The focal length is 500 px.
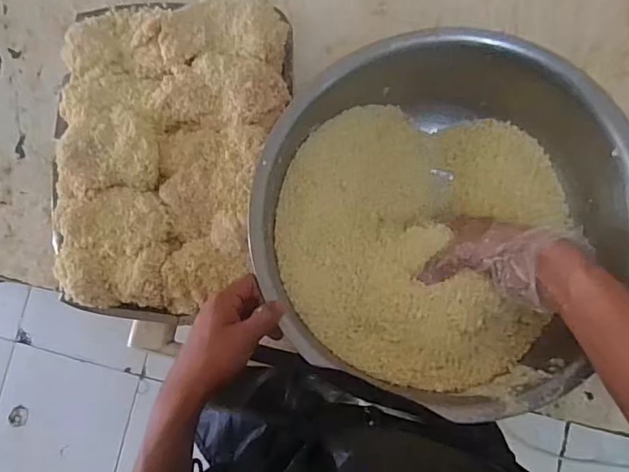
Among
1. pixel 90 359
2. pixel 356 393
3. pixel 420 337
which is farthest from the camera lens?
pixel 90 359

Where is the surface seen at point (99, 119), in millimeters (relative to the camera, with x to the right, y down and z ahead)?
(-256, -137, 582)

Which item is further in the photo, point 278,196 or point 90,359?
point 90,359

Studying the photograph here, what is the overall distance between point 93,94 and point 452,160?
44.1cm

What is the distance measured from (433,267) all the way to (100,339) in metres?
1.210

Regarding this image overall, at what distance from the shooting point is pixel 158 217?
0.559 meters

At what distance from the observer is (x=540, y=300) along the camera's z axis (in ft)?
1.611

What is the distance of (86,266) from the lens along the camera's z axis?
547 mm

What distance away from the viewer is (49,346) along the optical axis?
4.730 ft

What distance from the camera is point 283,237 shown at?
54.7cm

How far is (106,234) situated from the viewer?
55.4 cm

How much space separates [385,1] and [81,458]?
4.837 feet

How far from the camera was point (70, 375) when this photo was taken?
56.32 inches

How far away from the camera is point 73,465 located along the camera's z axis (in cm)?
143.0

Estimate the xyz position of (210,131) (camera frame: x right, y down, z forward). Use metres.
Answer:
(-0.123, -0.121, 0.586)

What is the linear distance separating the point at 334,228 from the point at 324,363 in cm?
16.1

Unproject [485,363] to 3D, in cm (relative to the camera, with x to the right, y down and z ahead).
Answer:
(17.7, 13.6, 53.1)

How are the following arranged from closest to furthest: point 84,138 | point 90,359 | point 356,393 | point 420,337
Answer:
point 356,393, point 420,337, point 84,138, point 90,359

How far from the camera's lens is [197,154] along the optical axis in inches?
22.67

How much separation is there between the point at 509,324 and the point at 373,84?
305 millimetres

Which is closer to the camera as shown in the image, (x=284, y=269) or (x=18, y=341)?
(x=284, y=269)

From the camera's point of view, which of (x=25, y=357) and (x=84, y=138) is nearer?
(x=84, y=138)

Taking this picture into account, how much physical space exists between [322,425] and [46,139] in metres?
0.517
